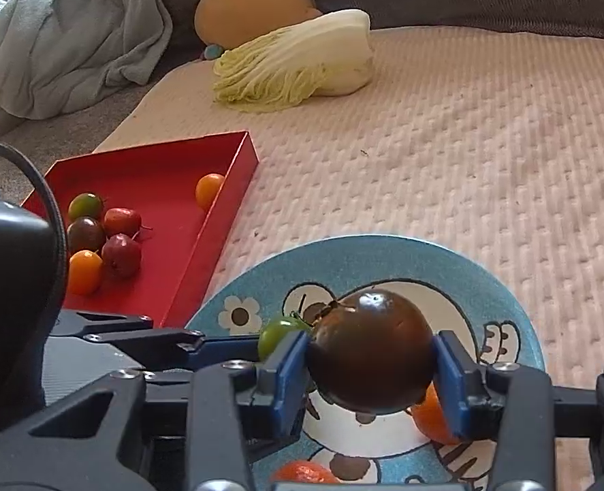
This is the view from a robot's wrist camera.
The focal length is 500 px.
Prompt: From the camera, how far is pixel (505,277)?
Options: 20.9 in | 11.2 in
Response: 11.2 in

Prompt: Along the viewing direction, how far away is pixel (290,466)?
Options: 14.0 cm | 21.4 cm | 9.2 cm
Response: 21.4 cm

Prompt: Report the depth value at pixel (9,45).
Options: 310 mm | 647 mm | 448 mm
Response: 647 mm

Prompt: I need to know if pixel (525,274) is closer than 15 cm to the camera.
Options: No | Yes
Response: No

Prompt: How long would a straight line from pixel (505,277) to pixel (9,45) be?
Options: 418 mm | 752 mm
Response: 752 mm

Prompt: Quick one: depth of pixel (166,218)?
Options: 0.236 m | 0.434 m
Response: 0.434 m

